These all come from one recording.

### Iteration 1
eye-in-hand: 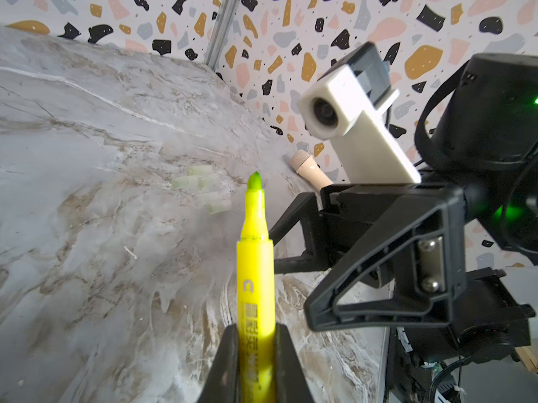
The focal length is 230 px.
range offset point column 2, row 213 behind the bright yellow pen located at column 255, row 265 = 10.5 centimeters
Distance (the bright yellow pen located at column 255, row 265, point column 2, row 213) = 25.2 centimeters
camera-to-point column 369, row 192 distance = 15.2 centimeters

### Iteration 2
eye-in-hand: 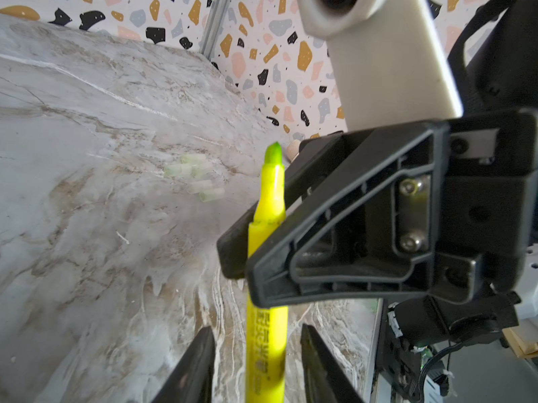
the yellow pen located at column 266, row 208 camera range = 8.6 centimeters
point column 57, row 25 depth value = 39.0 centimeters
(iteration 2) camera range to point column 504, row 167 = 8.6 centimeters

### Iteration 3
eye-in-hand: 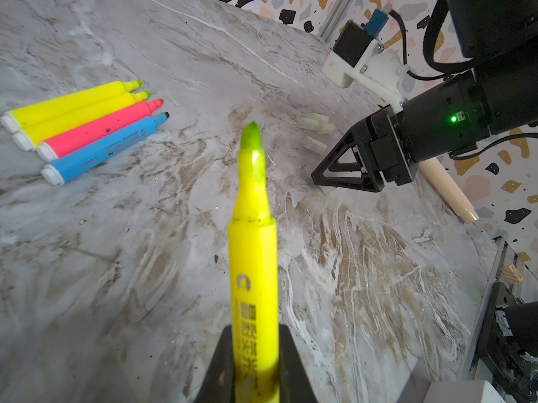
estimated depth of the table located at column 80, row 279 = 13.9 centimeters
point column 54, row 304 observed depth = 12.7 centimeters
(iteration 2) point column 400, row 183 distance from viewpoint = 9.3 centimeters
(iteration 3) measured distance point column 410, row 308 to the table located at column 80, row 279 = 33.1 centimeters
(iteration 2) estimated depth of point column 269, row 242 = 7.8 centimeters
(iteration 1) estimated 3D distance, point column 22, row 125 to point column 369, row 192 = 36.8 centimeters
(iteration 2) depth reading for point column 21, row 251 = 17.8 centimeters
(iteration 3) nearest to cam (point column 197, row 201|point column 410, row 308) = point column 197, row 201
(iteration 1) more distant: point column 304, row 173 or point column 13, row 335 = point column 304, row 173
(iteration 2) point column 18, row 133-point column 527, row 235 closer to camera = point column 527, row 235
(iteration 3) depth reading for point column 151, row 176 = 20.1 centimeters
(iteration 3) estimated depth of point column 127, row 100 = 21.6 centimeters
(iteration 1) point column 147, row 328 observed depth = 19.4 centimeters
